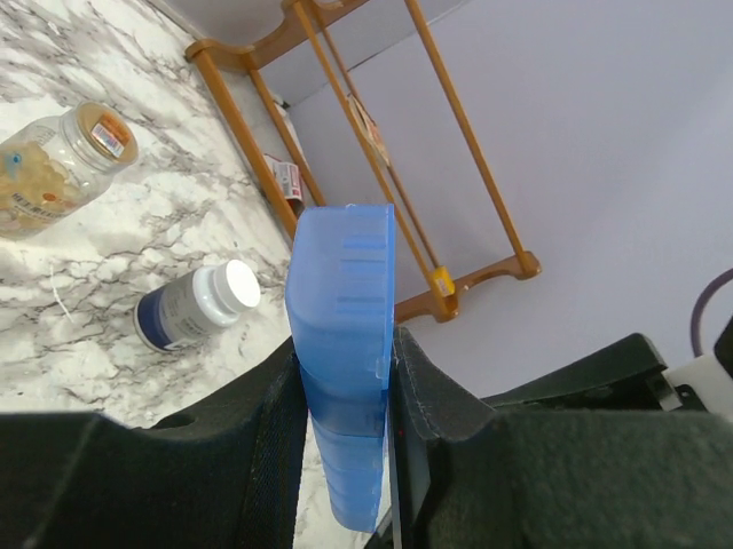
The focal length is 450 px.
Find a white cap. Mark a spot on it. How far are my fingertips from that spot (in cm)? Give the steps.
Where the fingertips would meet: at (348, 336), depth ≈ 14.9 cm
White cap: at (235, 280), depth ≈ 32.3 cm
Ahead = object depth - fingertip depth = 32.3 - 14.9 = 17.4 cm
Right of the fingertips ≈ -9.0 cm
Down from the fingertips ≈ -1.8 cm
Total distance = sqrt(ahead^2 + right^2 + down^2) = sqrt(17.4^2 + (-9.0)^2 + (-1.8)^2) = 19.7 cm
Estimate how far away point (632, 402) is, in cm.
23.7
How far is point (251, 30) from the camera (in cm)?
70.4
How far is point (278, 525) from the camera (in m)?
0.091
